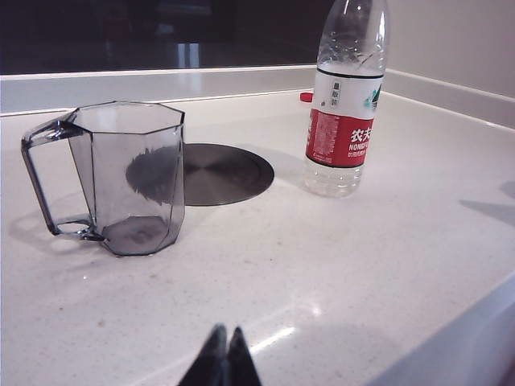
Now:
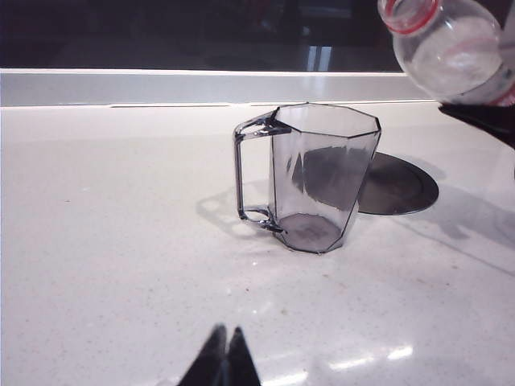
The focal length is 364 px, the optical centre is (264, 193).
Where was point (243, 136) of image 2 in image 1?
[30, 142]
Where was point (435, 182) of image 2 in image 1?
[272, 167]
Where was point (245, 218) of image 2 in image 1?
[58, 232]
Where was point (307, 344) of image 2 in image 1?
[123, 350]
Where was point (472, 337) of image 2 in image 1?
[286, 304]
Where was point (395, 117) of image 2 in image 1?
[244, 110]
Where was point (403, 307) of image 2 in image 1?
[227, 290]
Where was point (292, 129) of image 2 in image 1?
[83, 131]
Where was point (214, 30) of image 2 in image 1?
[35, 29]
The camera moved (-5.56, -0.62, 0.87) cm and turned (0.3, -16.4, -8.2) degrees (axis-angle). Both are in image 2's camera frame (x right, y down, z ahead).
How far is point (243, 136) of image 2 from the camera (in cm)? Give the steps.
Match in image 1: (30, 142)
Lens distortion: small
With the camera's turn undone = (30, 142) rotated by (-0.3, 16.4, 8.2) degrees = (165, 128)
Parallax in x = 165 - 243 = -78 px
Pixels from centre = 165 - 264 = -99 px
Depth = (focal length * move right - pixels from centre * move ahead) / parallax = (364 * (-5.56) - (-99) * 0.87) / (-78) = (-2023.84 - (-86.13)) / (-78) = -1937.71 / (-78) = 24.8 cm
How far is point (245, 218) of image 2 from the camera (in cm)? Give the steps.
Match in image 1: (58, 232)
Lens distortion: small
With the camera's turn undone = (58, 232) rotated by (-0.3, 16.4, 8.2) degrees = (176, 210)
Parallax in x = 176 - 245 = -69 px
Pixels from centre = 176 - 264 = -88 px
Depth = (focal length * move right - pixels from centre * move ahead) / parallax = (364 * (-5.56) - (-88) * 0.87) / (-69) = (-2023.84 - (-76.56)) / (-69) = -1947.28 / (-69) = 28.2 cm
